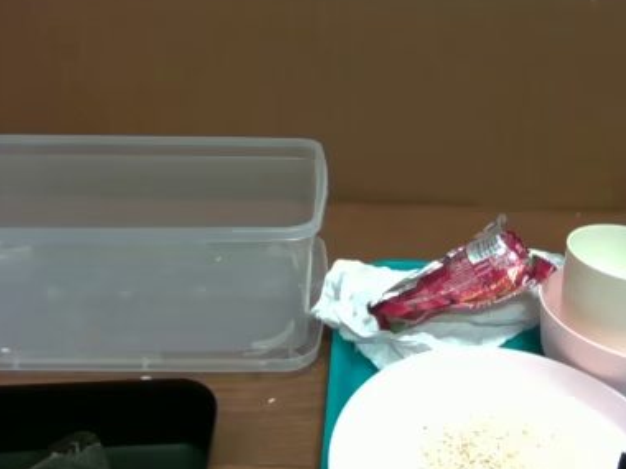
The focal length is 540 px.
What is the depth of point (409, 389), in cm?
32.8
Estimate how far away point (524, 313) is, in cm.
37.7
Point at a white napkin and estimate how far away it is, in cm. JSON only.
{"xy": [358, 280], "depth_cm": 38.9}
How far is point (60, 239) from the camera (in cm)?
30.6
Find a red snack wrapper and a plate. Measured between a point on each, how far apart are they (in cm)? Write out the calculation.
Red snack wrapper: at (486, 270), depth ≈ 35.9 cm
Plate: at (450, 384), depth ≈ 33.9 cm
Difference across the image ≈ 7.7 cm
Depth difference = 35.9 − 33.9 = 2.0 cm
Straight-line distance = √(difference across the image² + depth difference²) = √(7.7² + 2.0²) = 8.0 cm
